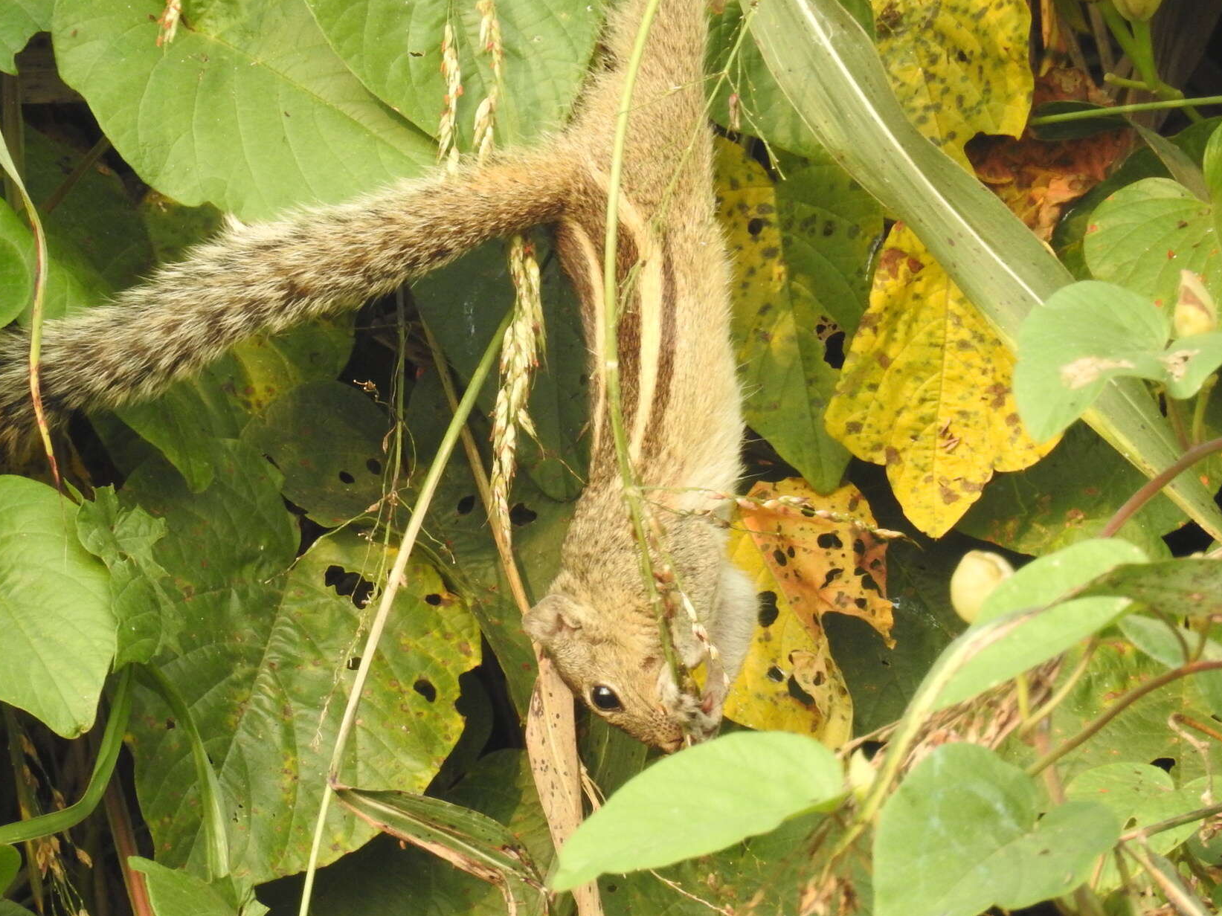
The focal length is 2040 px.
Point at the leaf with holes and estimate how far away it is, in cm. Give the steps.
Location: (285, 670)
Edge pixels: (243, 444), (322, 862)
Apparent size = √((322 − 243)² + (862 − 444)²) = 425 px
Actual size ≈ 10.3 cm
Depth = focal length × actual size ÷ apparent size = 2040 × 10.3 ÷ 425 = 49.4 cm
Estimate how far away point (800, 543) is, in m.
0.499
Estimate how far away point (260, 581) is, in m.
0.505
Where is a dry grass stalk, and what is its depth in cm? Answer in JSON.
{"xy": [519, 275], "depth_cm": 46.3}
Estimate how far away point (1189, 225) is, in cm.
45.6
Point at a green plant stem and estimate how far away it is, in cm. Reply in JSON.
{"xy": [612, 260], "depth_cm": 41.4}
